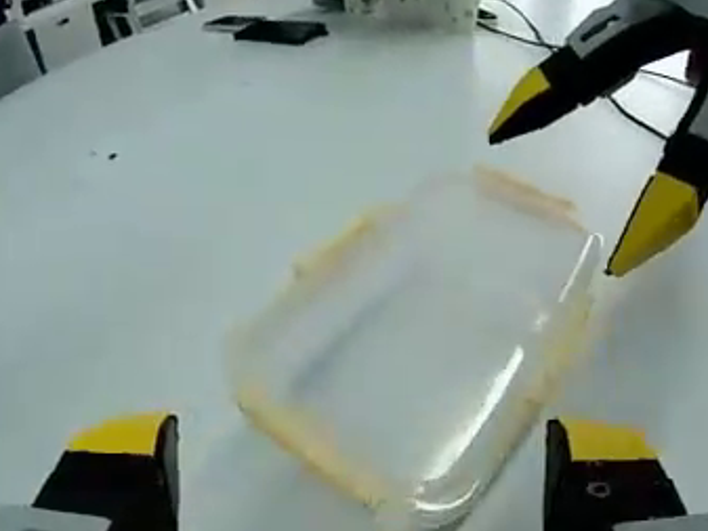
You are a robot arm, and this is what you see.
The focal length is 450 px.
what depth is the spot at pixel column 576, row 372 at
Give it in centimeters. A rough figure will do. approximately 22 cm
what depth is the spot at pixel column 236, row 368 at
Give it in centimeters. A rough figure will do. approximately 24 cm
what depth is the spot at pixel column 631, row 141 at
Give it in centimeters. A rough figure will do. approximately 39 cm
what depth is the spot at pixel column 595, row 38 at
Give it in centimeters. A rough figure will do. approximately 18 cm
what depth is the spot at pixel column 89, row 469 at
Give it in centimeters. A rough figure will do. approximately 7 cm
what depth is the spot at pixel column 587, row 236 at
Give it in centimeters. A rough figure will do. approximately 30 cm
